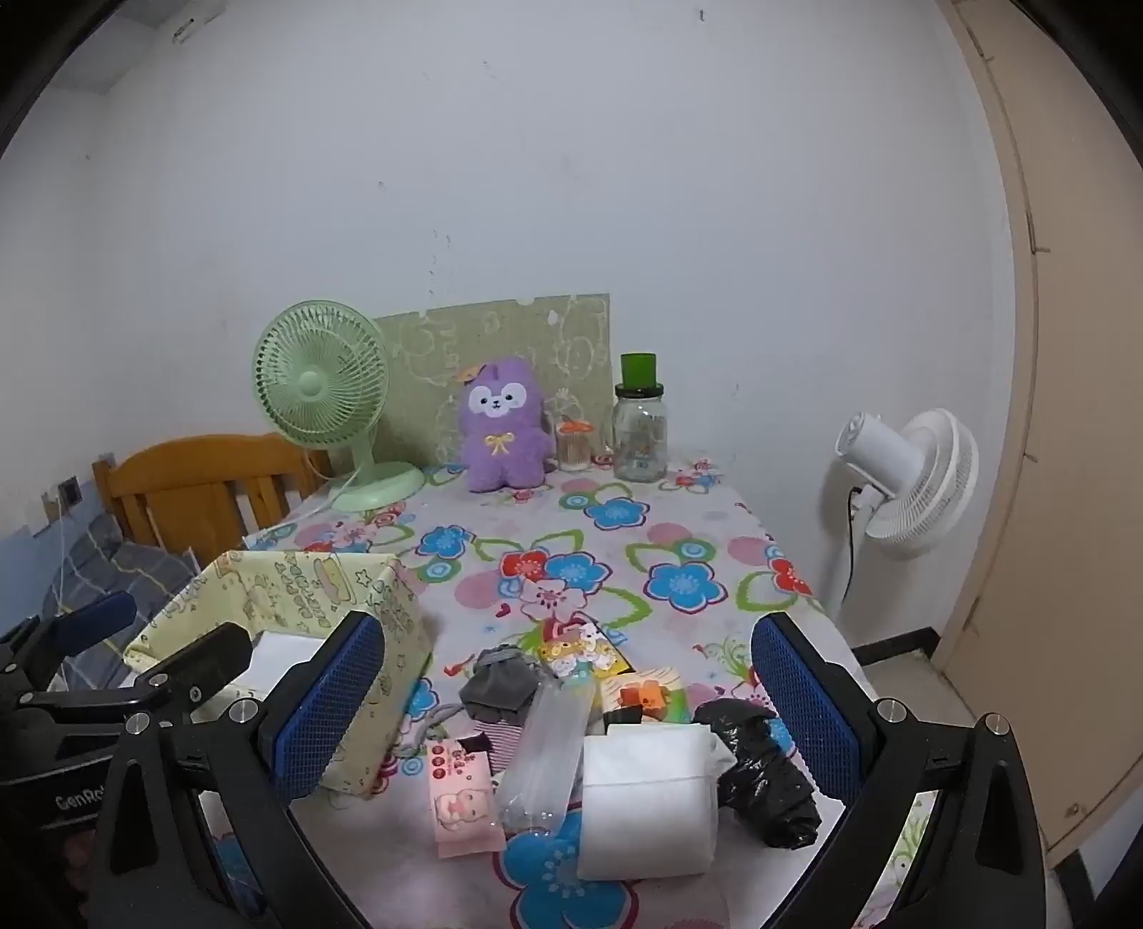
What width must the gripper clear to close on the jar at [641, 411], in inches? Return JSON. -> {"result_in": 3.1}
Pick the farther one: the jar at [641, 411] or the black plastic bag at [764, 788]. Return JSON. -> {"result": "jar"}
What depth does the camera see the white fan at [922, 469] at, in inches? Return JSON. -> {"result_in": 22.8}
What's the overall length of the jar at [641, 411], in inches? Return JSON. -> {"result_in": 5.5}
